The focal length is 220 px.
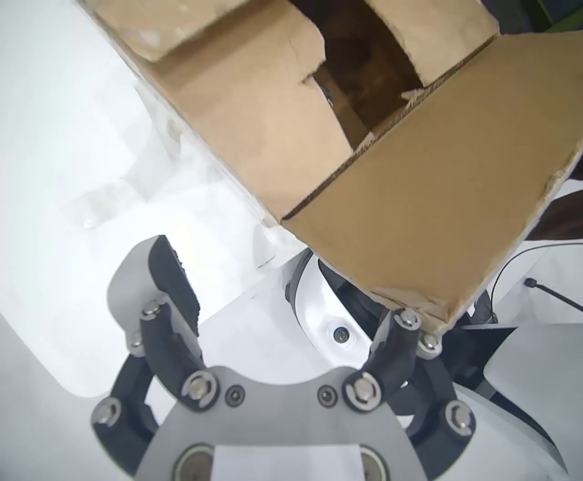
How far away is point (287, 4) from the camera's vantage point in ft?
0.50

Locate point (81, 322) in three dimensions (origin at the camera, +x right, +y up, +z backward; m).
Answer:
(-0.292, -0.115, -0.296)

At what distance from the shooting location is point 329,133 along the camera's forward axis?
0.17 metres

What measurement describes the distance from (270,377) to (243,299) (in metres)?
0.39

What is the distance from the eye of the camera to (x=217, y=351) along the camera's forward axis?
0.93 meters

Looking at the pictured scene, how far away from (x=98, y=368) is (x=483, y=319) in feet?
3.46

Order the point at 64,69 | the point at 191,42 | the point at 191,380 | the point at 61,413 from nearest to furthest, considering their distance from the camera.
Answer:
1. the point at 191,380
2. the point at 191,42
3. the point at 64,69
4. the point at 61,413

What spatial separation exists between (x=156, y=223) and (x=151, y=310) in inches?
10.32

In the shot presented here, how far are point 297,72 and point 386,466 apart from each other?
0.21 meters

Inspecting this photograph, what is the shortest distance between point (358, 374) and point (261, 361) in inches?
40.46

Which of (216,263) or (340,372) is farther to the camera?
(216,263)

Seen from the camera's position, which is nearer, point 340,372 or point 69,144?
point 340,372

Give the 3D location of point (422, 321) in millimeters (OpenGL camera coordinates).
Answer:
(55, -31, -84)

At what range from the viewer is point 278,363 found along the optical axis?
0.97 metres

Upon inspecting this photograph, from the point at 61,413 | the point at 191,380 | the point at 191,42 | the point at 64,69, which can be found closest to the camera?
the point at 191,380

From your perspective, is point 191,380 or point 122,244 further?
point 122,244

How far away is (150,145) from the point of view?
29.7 cm

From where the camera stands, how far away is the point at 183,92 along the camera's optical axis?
5.89 inches

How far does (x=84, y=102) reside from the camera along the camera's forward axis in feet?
0.92

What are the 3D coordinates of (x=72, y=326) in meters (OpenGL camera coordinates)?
(-0.305, -0.122, -0.294)

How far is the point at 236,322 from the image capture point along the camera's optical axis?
3.046 feet

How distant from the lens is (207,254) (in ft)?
1.04

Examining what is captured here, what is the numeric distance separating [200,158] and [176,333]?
287 mm
